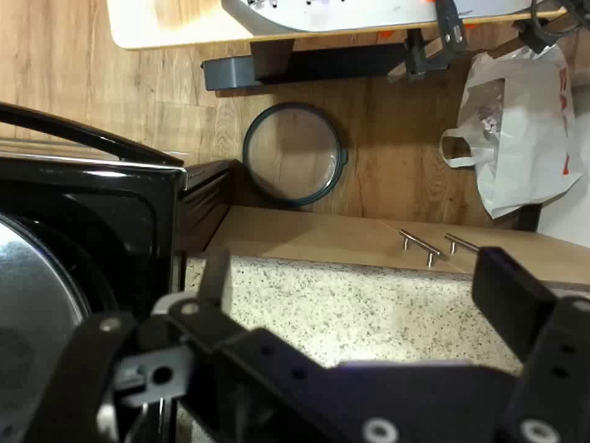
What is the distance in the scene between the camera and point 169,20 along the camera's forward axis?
1.951 feet

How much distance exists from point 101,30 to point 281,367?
1418 millimetres

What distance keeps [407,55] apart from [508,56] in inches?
21.94

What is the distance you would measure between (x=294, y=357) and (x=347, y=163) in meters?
1.295

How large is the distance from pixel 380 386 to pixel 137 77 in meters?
1.362

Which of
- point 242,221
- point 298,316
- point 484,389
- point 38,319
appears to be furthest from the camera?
point 242,221

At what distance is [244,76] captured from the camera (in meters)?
1.223

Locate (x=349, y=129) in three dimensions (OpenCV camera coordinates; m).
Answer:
(0.159, -0.272, 1.345)

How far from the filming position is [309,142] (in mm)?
1336

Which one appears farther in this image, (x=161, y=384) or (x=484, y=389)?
(x=161, y=384)

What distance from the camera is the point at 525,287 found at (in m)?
0.134

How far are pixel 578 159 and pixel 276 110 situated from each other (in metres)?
0.786

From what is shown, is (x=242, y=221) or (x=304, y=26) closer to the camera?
(x=304, y=26)

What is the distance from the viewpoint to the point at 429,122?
4.446 ft

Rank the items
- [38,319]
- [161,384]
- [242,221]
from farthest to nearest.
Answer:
[242,221] → [38,319] → [161,384]

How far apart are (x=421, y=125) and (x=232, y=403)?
135.6cm

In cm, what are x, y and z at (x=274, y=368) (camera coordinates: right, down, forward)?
(-0.4, 2.8, 8.6)

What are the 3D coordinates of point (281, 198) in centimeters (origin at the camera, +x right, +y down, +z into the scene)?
(-4.1, -6.9, 135.0)

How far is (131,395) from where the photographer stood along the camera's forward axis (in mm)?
107

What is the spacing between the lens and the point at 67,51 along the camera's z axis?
1265mm

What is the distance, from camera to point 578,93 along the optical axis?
1.205 meters

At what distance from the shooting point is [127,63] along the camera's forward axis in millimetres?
1277
